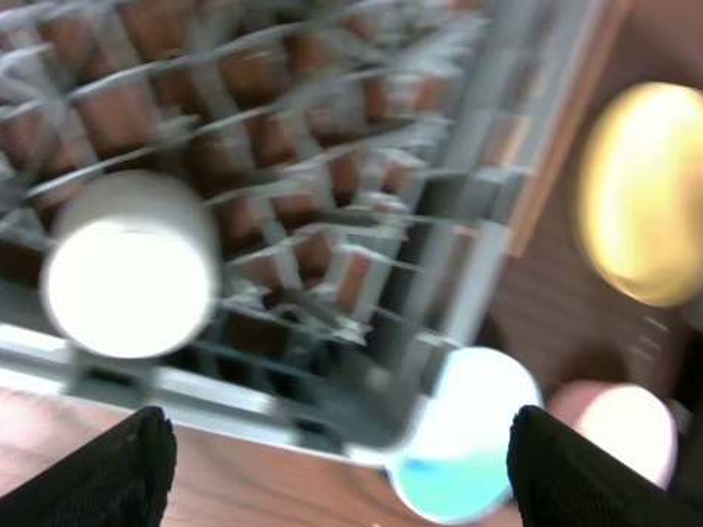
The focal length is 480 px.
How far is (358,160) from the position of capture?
302mm

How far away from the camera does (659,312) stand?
461mm

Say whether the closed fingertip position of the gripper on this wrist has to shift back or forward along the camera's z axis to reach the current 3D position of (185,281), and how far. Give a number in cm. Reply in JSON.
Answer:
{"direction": "forward", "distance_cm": 8.3}

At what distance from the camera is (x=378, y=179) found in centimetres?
30.6

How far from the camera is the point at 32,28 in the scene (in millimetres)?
217

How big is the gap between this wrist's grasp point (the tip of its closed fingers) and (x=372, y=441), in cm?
15.4

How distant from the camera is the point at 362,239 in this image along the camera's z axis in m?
0.308

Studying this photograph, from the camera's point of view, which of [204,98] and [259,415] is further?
[204,98]

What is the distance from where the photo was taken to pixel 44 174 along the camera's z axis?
0.234m

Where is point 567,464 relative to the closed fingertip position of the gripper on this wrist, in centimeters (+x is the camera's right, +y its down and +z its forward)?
(3.8, -0.3, -2.1)

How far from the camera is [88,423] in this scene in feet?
0.868

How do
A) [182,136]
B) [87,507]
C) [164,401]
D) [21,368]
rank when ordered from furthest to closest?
[182,136] > [164,401] > [21,368] > [87,507]

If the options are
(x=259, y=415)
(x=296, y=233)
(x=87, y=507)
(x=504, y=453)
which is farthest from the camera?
(x=504, y=453)

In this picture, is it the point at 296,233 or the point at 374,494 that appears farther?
the point at 374,494

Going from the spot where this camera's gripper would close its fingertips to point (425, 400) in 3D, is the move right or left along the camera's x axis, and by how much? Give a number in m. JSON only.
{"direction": "right", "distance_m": 0.042}

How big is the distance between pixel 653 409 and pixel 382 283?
283mm

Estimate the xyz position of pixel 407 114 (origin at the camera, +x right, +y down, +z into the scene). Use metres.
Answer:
(0.036, -0.097, 0.311)

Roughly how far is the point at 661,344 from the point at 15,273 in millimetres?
530

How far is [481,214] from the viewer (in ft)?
0.836

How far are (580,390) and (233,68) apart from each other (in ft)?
1.214

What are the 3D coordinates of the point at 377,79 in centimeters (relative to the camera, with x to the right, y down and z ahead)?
(1.6, -11.6, 30.0)

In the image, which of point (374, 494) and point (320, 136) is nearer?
point (320, 136)

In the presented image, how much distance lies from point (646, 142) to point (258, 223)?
348 millimetres

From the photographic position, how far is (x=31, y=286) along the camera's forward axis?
0.235 meters

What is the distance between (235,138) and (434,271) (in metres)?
0.136

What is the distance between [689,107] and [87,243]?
18.86 inches

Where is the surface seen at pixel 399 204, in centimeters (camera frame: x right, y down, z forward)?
(3.1, -3.9, 31.3)
